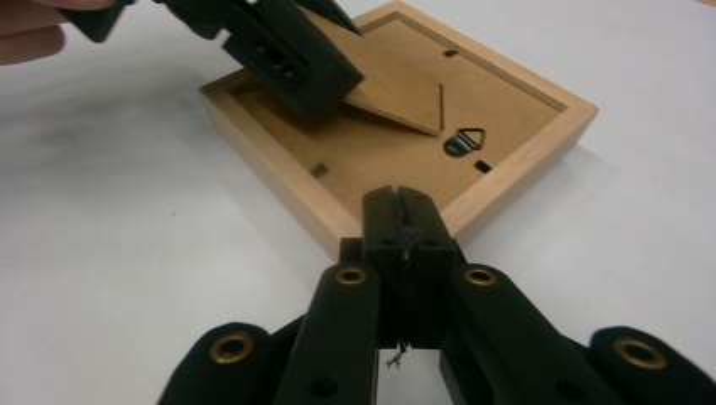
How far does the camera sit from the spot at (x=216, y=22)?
9.7 cm.
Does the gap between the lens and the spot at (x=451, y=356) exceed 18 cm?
No.
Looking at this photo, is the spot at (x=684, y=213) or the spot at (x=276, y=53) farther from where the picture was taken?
The spot at (x=684, y=213).
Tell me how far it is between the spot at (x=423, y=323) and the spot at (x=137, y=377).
10.0 cm.
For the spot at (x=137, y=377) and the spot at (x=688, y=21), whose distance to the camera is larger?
The spot at (x=688, y=21).
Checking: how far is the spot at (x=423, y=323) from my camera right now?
7.7 cm.
